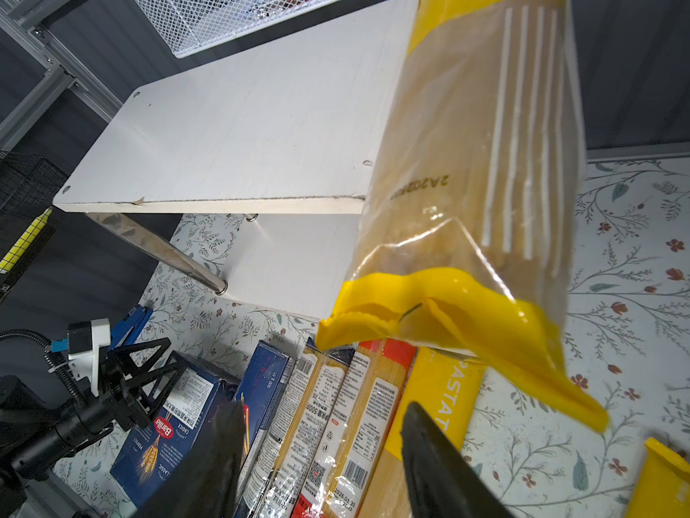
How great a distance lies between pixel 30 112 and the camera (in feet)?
1.762

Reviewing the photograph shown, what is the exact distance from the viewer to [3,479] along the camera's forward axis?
30.7cm

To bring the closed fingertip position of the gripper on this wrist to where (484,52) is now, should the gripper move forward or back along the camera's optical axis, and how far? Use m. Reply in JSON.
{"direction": "forward", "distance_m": 0.019}

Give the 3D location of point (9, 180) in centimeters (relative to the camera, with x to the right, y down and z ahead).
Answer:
(-66.2, -14.4, 51.5)

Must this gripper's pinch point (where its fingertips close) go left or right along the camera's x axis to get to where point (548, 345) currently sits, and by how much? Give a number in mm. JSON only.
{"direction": "right", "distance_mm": 60}

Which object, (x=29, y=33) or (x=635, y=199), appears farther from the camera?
(x=29, y=33)

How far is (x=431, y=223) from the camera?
0.089 metres

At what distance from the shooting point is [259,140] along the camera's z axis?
0.727ft

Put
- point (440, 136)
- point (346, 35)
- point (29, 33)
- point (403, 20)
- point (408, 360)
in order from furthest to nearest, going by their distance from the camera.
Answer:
point (29, 33), point (408, 360), point (346, 35), point (403, 20), point (440, 136)

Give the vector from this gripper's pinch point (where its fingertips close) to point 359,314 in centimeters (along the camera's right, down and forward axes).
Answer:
(1.3, -3.0, 1.0)

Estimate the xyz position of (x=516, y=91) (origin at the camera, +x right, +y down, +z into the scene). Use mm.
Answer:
(58, -53, 102)

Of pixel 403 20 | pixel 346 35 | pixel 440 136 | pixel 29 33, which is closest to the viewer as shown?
pixel 440 136

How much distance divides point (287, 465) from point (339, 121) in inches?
16.92

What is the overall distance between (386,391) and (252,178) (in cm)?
33.5

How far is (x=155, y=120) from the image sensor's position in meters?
0.320

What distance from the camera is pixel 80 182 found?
31.8 centimetres

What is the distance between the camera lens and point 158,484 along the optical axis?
16.50 inches

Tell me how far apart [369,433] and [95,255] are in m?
0.745

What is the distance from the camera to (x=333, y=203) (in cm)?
16.9

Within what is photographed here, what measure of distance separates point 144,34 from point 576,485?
895 mm

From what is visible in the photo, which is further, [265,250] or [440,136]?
[265,250]

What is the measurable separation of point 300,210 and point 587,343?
0.412 metres

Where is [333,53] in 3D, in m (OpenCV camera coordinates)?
(-0.011, -0.163, 0.242)

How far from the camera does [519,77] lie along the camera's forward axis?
0.343ft

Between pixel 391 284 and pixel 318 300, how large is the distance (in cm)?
38.2

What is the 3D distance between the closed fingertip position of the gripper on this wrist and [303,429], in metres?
0.385

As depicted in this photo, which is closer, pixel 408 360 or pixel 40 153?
pixel 408 360
